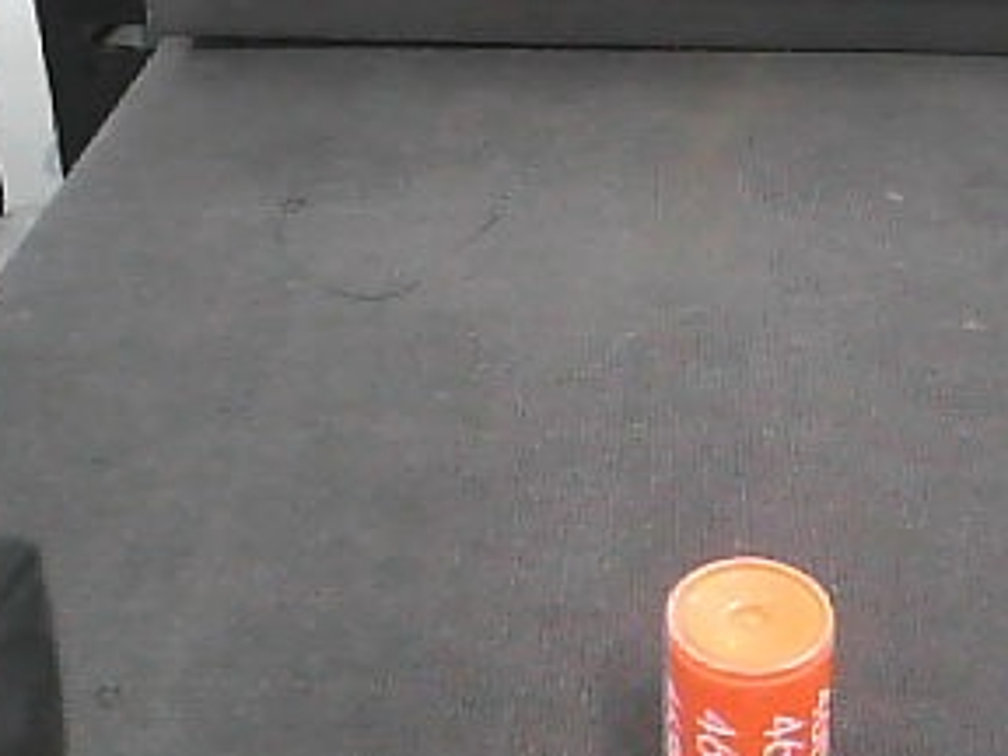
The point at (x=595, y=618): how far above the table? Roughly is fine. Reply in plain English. Its height is 0 cm.
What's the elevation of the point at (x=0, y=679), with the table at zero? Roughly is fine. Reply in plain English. Its height is 32 cm.
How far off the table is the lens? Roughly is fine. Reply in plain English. The camera is at 39 cm.
